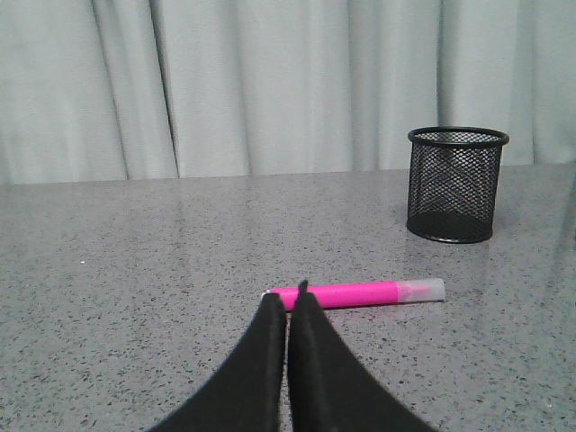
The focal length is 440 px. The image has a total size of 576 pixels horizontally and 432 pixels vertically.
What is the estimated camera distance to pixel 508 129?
2.174 feet

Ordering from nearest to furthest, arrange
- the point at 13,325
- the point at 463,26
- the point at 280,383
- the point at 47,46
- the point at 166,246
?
the point at 280,383, the point at 13,325, the point at 166,246, the point at 47,46, the point at 463,26

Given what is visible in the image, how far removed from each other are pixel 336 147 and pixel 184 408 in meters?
0.60

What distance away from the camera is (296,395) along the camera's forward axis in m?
0.09

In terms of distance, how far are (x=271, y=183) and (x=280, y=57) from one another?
182 mm

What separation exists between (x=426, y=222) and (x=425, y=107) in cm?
29.5

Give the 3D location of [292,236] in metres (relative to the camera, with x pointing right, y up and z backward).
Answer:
(0.004, -0.038, -0.437)

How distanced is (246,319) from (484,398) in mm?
150

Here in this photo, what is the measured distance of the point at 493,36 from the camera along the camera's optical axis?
62.5cm

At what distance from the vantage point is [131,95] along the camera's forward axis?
604 millimetres

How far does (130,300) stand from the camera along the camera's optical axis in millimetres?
330

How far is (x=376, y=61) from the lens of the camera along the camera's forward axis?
0.64 meters

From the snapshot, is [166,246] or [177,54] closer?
[166,246]

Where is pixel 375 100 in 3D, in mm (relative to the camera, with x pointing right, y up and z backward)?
(129, 144, -657)

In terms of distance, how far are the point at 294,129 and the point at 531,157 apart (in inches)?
14.59

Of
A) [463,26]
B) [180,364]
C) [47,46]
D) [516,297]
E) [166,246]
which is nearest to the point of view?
[180,364]

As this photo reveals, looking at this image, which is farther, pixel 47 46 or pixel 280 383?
pixel 47 46

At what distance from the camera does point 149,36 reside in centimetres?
58.0

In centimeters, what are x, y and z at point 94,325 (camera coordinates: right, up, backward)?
(-13.0, -8.6, -30.1)

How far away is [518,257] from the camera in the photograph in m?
0.38

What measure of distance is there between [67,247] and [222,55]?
32.0 centimetres

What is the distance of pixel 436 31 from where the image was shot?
638mm
